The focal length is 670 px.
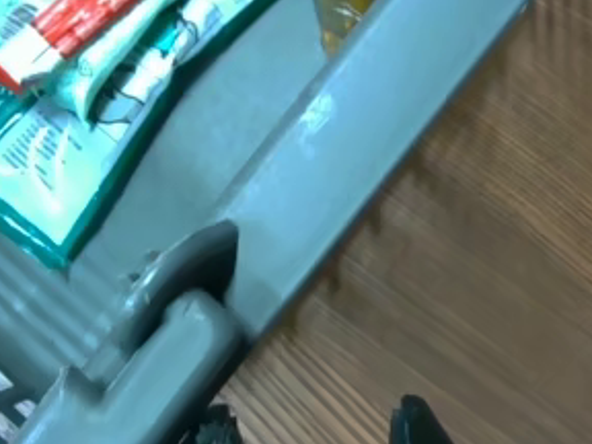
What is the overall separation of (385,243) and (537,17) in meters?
0.152

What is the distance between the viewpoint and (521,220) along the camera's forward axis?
35.2 cm

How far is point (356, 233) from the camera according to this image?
1.191 feet

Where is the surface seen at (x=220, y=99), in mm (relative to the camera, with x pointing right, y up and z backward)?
(-39, 64, -351)

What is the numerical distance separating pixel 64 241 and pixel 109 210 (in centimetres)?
2.8

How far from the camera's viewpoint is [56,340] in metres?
0.350

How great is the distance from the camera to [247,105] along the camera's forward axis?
1.143 feet

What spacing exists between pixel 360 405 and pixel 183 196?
0.471 feet

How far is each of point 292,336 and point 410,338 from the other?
6.2 centimetres

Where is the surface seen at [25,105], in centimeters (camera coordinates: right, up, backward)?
(-14.0, 6.0, -34.8)

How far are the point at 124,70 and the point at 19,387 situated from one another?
16.7 centimetres

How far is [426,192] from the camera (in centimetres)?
36.0

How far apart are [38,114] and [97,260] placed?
81 mm

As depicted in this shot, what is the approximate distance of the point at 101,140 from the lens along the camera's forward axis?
1.121ft

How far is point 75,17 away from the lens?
320 millimetres

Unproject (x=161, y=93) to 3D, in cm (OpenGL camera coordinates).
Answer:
(-6.8, 6.5, -34.0)

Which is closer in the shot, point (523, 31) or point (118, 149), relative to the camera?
point (118, 149)

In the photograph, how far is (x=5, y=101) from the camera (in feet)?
1.143

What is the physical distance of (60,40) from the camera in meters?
0.319
